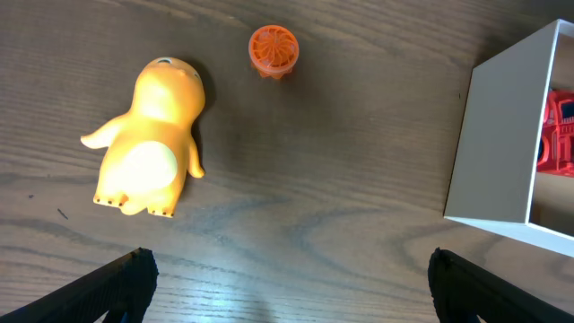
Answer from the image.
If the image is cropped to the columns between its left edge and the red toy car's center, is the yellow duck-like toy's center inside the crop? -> Yes.
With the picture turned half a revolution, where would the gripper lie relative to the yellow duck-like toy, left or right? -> Left.
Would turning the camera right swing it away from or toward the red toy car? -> Toward.
